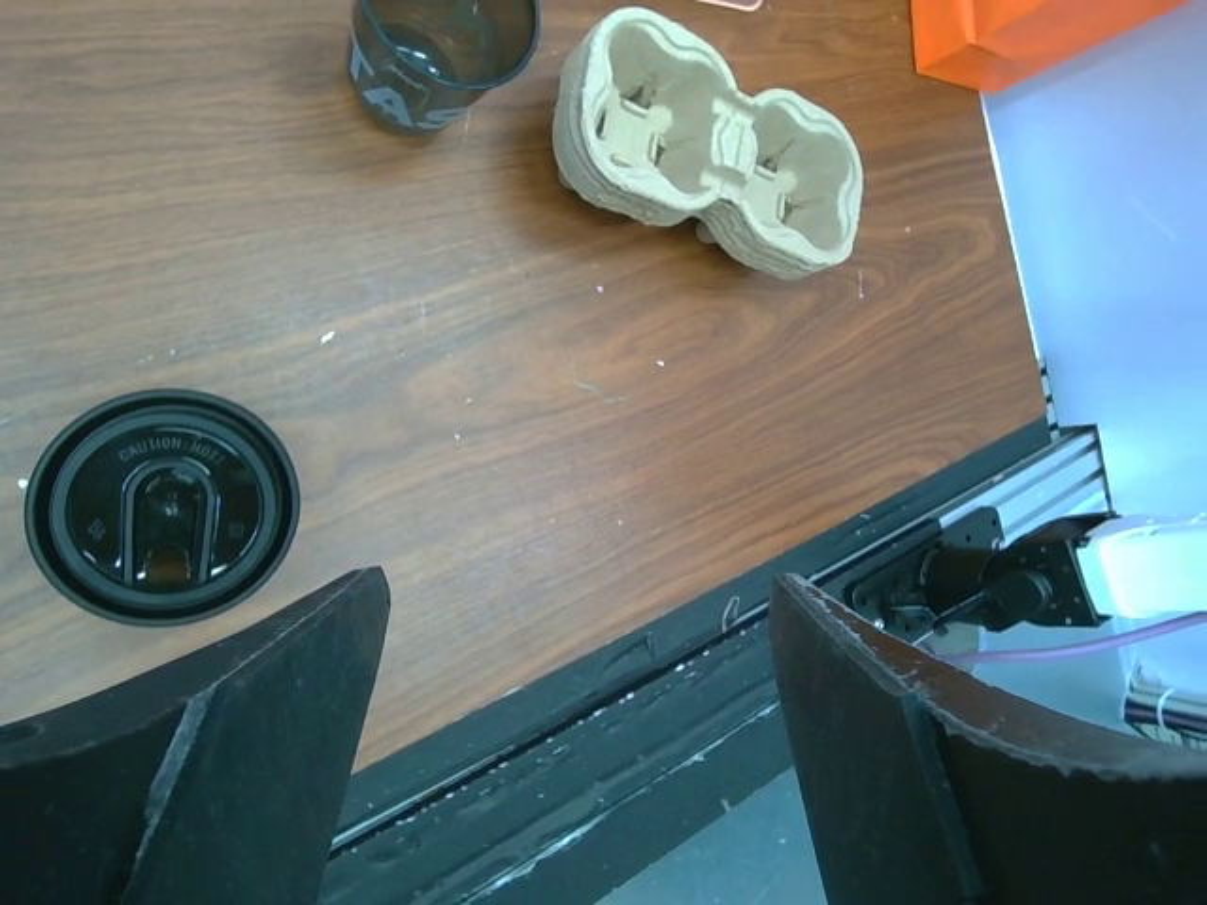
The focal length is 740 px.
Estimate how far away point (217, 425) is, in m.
0.276
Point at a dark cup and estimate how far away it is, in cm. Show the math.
Position in the image: (466, 57)
Edges: (349, 66), (523, 66)
Size in pixels = 523 - 349 = 174 px
True size: about 9.0 cm
Distance = focal length * true size / size in pixels = 740 * 9.0 / 174 = 38.3 cm
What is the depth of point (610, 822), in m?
0.465
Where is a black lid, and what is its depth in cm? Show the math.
Position in the image: (161, 504)
Edges: (162, 391), (162, 623)
Size in pixels = 623 - 391 = 232 px
True size: about 8.5 cm
Distance = focal length * true size / size in pixels = 740 * 8.5 / 232 = 27.1 cm
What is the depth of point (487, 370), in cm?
43.9
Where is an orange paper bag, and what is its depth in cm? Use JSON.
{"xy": [987, 46], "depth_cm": 61.2}
